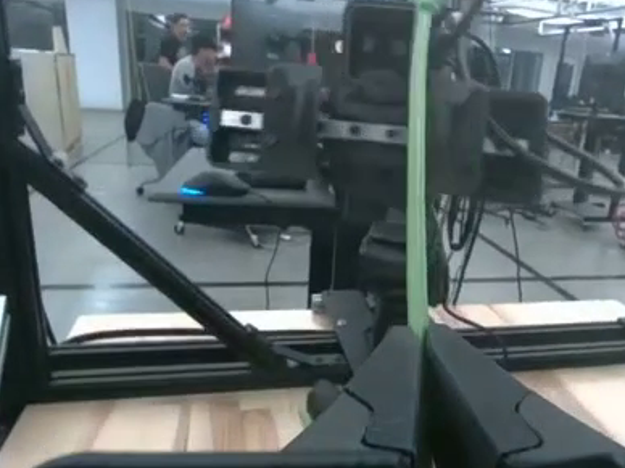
The camera sees point x=2, y=301 at a depth of 0.456m.
From the lens, point x=571, y=341 is about 0.612m away.
Comparing how far point x=53, y=454 and point x=525, y=36 are from the camera, the farther is point x=525, y=36.
From the viewpoint of this photo, point x=459, y=443 is 0.072m away.
The z-distance from the camera to point x=355, y=396 is 0.072m.
distance from point x=571, y=341 to point x=2, y=301 is roughly 0.600m
